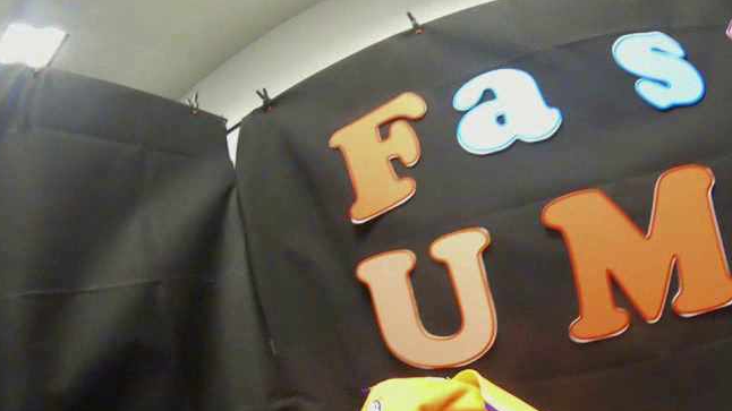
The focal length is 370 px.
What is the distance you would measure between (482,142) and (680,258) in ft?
1.68

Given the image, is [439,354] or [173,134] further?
[173,134]

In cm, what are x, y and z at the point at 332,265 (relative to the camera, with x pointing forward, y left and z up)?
(89.4, 8.4, -16.9)

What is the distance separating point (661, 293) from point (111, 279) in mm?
1026

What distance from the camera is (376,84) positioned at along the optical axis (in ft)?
3.22

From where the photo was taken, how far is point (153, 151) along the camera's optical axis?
732 millimetres

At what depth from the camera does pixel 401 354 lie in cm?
74.4

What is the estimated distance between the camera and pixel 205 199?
85.7cm

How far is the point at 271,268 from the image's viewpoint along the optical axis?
0.91 meters

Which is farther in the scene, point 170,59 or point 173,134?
point 170,59

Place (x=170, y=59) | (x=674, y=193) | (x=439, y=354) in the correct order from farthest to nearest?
(x=170, y=59) → (x=439, y=354) → (x=674, y=193)

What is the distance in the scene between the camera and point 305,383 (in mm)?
802

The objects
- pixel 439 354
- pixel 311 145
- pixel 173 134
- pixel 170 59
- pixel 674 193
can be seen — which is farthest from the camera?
pixel 170 59

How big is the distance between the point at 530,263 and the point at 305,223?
1.849 feet

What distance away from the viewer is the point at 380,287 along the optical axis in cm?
81.3

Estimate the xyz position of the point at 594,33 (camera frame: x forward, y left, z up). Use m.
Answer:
(0.692, -0.551, 0.547)

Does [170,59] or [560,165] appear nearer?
[560,165]

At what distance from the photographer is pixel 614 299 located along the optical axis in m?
0.55

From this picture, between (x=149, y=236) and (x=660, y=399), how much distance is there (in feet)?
3.62

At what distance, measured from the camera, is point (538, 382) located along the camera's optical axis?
577 mm

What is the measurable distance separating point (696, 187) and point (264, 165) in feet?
3.53

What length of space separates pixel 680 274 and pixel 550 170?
36.4 cm

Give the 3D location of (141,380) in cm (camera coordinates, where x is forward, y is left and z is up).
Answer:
(50.0, 43.1, -34.1)
